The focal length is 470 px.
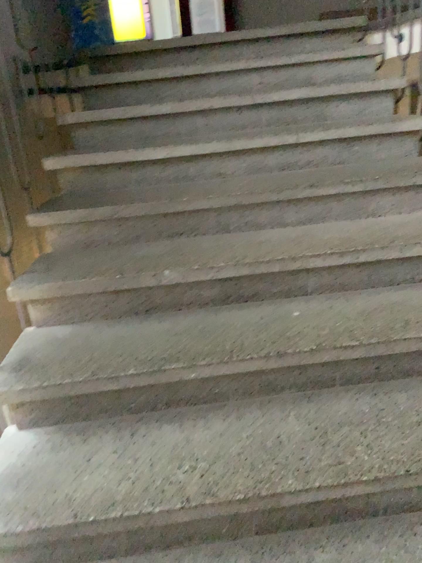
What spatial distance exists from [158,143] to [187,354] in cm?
114

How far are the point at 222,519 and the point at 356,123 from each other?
5.55 feet

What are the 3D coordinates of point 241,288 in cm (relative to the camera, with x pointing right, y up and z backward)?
(10, -4, -154)

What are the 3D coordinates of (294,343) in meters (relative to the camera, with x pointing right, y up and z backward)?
(0.23, -0.19, -1.30)

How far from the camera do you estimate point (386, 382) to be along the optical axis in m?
1.35

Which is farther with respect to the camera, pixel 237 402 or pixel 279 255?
pixel 279 255

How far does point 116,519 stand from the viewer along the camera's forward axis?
3.39ft

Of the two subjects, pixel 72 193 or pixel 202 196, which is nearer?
pixel 202 196

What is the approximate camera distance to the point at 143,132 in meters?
2.17

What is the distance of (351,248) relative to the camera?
1.53m

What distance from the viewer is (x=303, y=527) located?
3.64ft

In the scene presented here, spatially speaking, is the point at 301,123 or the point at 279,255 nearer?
the point at 279,255

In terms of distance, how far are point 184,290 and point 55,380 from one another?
0.49 meters

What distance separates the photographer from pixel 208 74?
2.45 m

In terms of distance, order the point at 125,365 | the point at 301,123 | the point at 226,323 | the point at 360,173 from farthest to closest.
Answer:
the point at 301,123 → the point at 360,173 → the point at 226,323 → the point at 125,365

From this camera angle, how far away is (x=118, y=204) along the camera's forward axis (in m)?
1.79

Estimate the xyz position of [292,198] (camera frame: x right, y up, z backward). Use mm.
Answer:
(307, 288, -1746)

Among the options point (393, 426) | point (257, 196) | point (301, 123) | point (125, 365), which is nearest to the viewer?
point (393, 426)

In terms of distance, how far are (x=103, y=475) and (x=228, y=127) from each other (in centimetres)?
154

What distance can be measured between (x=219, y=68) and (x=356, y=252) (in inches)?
56.6

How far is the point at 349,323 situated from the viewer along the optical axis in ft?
4.50

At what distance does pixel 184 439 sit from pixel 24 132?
2.10 m

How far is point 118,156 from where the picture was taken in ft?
6.46
